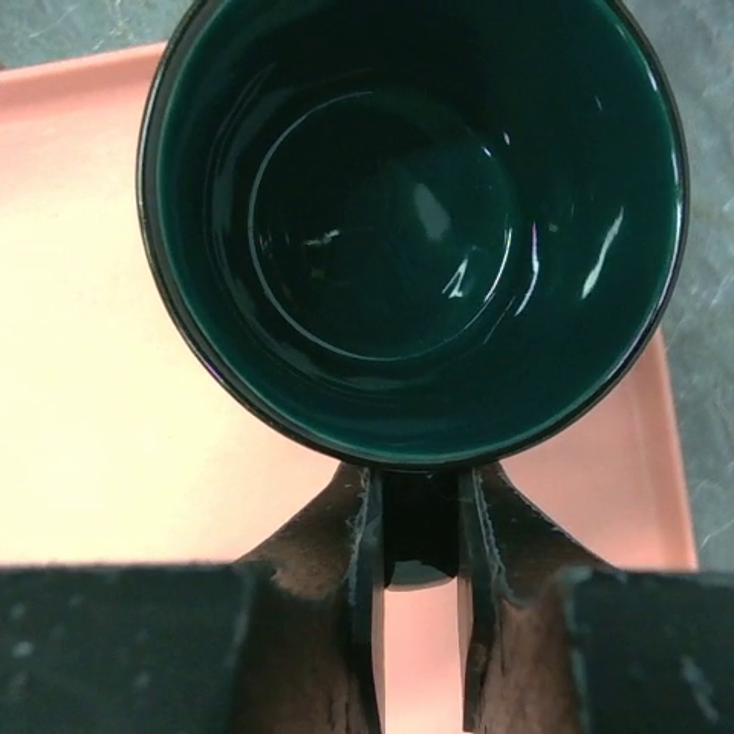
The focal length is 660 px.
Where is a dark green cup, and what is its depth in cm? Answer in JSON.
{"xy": [416, 190], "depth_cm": 15.6}
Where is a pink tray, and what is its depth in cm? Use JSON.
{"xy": [34, 436], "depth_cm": 18.1}
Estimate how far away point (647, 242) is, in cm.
12.2
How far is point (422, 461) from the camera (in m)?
0.103
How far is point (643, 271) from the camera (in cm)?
12.2
